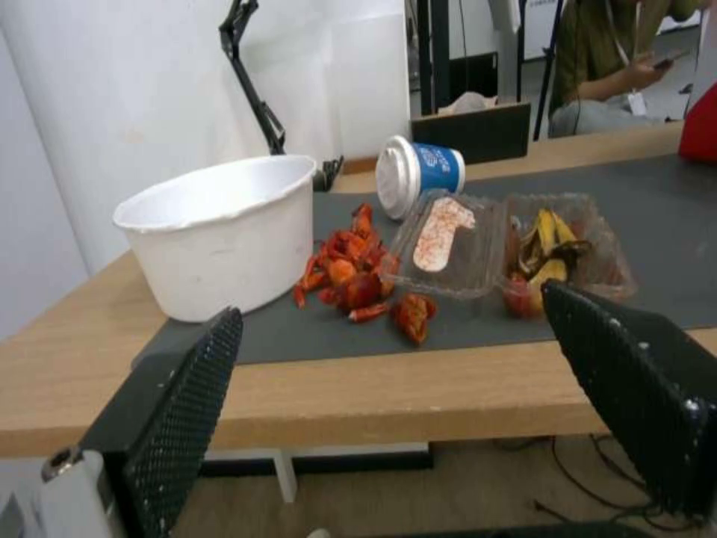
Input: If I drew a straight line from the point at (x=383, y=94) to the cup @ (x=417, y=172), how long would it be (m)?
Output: The 3D distance between the point at (x=383, y=94) and the cup @ (x=417, y=172) comes to 0.325 meters.
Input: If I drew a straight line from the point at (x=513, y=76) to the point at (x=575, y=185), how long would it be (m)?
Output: The 3D distance between the point at (x=513, y=76) and the point at (x=575, y=185) comes to 1.873 meters.
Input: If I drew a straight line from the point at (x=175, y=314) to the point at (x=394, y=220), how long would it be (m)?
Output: The 3D distance between the point at (x=175, y=314) and the point at (x=394, y=220) comes to 0.297 meters.
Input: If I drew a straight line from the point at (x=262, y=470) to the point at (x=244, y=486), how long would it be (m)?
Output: The 3D distance between the point at (x=262, y=470) and the point at (x=244, y=486) comes to 0.068 meters.
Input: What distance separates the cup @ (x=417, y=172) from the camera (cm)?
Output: The camera sees the cup @ (x=417, y=172) at a depth of 48.8 centimeters.
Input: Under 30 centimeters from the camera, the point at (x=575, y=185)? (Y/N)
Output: N
